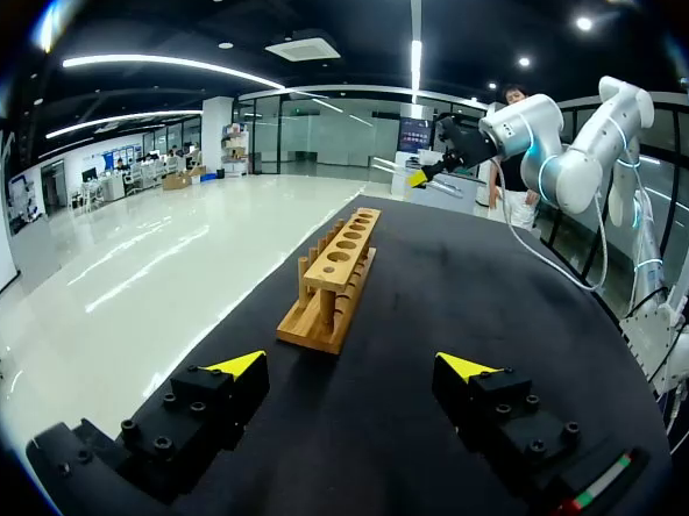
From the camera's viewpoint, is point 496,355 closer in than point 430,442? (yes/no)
No.
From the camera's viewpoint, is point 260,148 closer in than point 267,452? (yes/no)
No.
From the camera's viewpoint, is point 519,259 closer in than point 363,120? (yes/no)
Yes.
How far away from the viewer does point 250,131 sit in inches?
Approx. 225.2 inches.
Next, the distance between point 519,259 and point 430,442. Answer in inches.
Approx. 20.5 inches.
